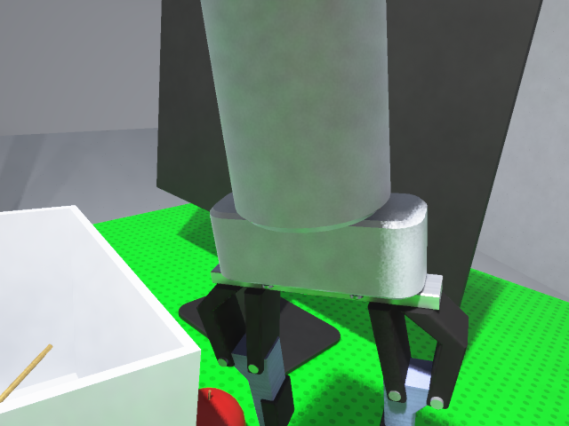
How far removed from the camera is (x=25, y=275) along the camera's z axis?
1.642 feet

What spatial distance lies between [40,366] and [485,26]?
1.982 ft

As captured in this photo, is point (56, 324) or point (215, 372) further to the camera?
point (215, 372)

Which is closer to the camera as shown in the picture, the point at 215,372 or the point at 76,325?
the point at 76,325

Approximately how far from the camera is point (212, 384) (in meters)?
0.587

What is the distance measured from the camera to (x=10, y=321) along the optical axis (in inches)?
19.95

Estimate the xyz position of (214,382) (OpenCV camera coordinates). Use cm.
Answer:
(-8.9, 21.7, 59.2)

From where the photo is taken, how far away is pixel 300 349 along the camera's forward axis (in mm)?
663

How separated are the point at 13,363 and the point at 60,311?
0.074 m

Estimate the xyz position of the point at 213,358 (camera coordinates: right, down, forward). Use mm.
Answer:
(-98, 201, 638)

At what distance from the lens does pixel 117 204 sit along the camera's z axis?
2.983 m

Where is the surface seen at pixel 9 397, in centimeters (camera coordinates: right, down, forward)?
(-31.2, 20.9, 52.5)

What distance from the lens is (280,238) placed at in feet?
0.524

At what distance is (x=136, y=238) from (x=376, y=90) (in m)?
0.927

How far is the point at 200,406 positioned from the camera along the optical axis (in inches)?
17.76

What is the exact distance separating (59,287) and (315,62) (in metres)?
0.502

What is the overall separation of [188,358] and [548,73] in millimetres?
2774

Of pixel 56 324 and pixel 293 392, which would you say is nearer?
pixel 56 324

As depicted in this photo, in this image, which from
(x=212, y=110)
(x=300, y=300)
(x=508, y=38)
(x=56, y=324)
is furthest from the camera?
(x=300, y=300)

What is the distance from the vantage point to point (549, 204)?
2506 millimetres

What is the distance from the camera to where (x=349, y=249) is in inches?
5.96

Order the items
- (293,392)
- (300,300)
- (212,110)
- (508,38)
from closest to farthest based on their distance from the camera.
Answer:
1. (508,38)
2. (293,392)
3. (212,110)
4. (300,300)

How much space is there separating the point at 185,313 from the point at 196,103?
0.331 metres
